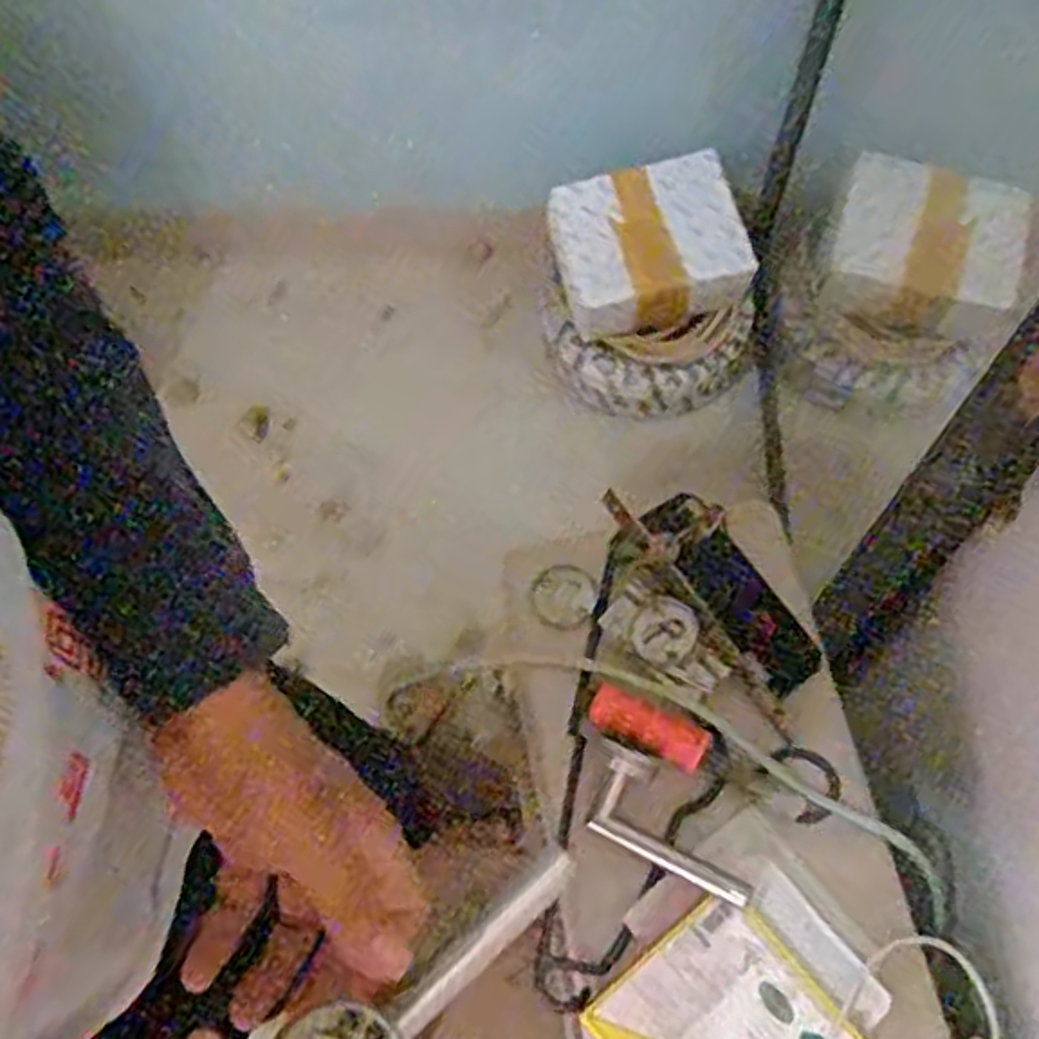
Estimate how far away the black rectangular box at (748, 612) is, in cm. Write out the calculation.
Edge pixels: (691, 539), (806, 682)
Actual size ≈ 13.9 cm
Size in the image = √((806 - 691)² + (682 - 539)²) = 184 px
Focal length ≈ 1040 px
Distance = focal length · actual size / size in the image = 1040 · 13.9 / 184 = 78.6 cm
